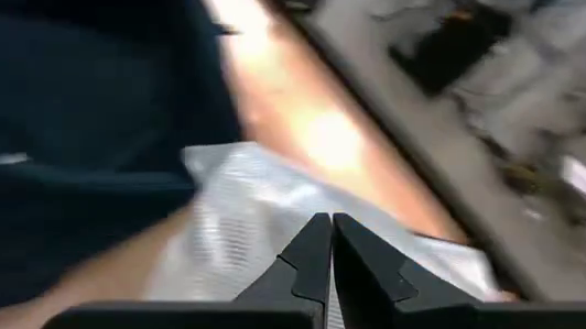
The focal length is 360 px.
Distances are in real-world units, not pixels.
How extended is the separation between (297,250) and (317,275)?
12mm

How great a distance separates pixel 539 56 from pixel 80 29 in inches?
109.88

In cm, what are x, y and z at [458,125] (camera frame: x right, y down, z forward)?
(110.8, -25.7, 234.0)

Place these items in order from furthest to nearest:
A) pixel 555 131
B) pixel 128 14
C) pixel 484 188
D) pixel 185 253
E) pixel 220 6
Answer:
pixel 555 131, pixel 484 188, pixel 220 6, pixel 128 14, pixel 185 253

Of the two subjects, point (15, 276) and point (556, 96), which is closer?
point (15, 276)

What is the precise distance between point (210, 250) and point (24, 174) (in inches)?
5.07

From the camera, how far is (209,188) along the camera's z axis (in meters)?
0.291

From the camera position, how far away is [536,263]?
2.025m

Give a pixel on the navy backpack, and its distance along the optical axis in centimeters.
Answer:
(77, 114), 27.1 centimeters

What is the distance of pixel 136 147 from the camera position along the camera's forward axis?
0.914 ft

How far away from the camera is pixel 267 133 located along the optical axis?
1.128 ft

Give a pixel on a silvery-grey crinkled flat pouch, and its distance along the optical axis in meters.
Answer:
(285, 230), 0.302 meters

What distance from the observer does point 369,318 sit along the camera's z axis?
67 mm

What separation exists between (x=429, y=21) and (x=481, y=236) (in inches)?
82.00

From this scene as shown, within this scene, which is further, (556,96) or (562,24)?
(556,96)

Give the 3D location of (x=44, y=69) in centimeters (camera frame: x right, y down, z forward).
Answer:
(-18.7, -7.1, 27.6)

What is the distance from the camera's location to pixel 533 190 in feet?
7.646

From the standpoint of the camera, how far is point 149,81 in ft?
1.007

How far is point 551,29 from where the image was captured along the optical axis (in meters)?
2.303
